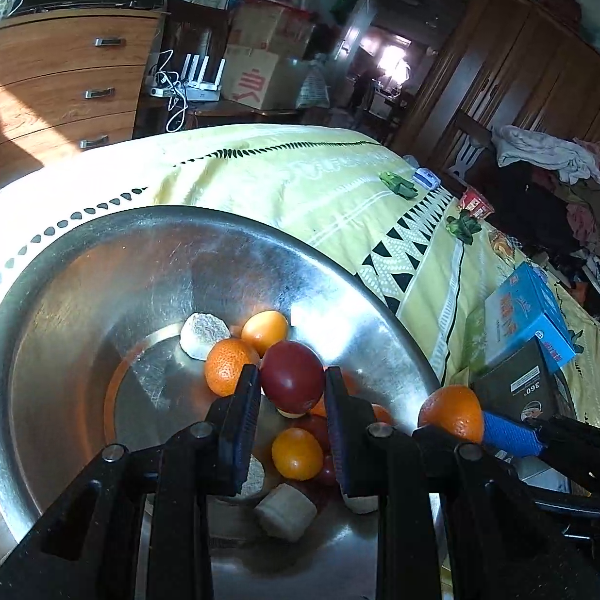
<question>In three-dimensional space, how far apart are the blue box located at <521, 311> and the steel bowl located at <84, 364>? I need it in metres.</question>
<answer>0.435 m</answer>
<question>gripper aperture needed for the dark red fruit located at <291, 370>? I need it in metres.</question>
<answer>0.024 m</answer>
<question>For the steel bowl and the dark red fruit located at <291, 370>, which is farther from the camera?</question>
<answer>the steel bowl</answer>
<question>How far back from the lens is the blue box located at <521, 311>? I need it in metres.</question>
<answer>0.297 m</answer>
